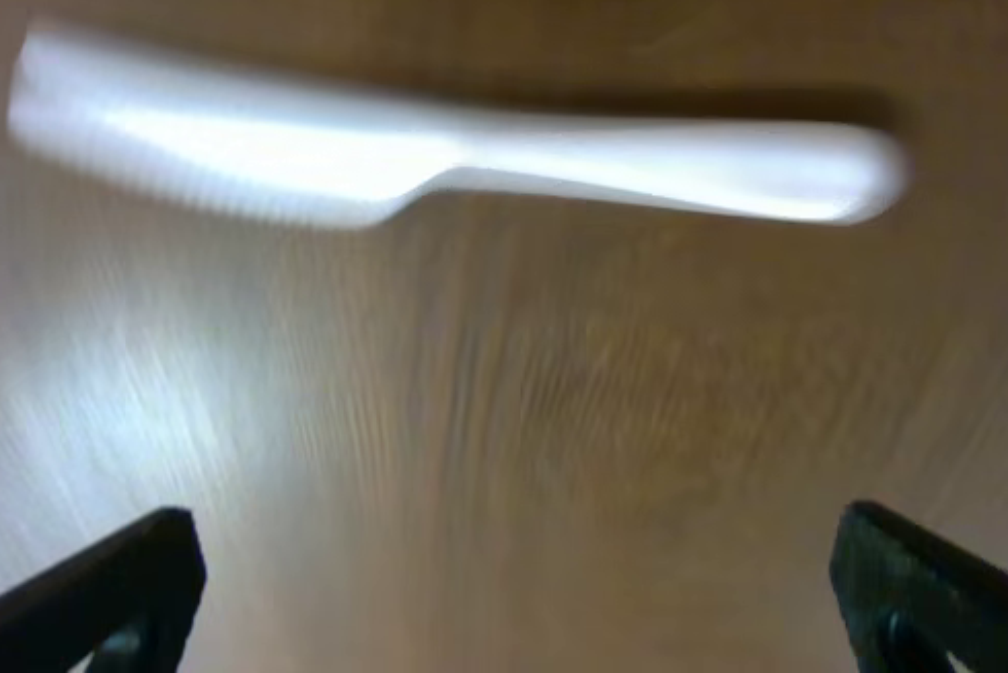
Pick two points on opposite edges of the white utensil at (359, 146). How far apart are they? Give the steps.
Physical size ≈ 18.3 cm
Edge pixels: (12, 104), (879, 211)
Size in pixels = √((879 - 12)² + (211 - 104)²) = 874 px
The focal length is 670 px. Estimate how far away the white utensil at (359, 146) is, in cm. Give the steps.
Distance from the camera = focal length · physical size / size in pixels = 670 · 18.3 / 874 = 14.0 cm
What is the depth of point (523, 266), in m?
0.15
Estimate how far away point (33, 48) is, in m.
0.12
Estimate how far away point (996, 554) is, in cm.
23.9
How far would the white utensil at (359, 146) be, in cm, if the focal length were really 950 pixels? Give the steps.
Distance from the camera = focal length · physical size / size in pixels = 950 · 18.3 / 874 = 19.9 cm
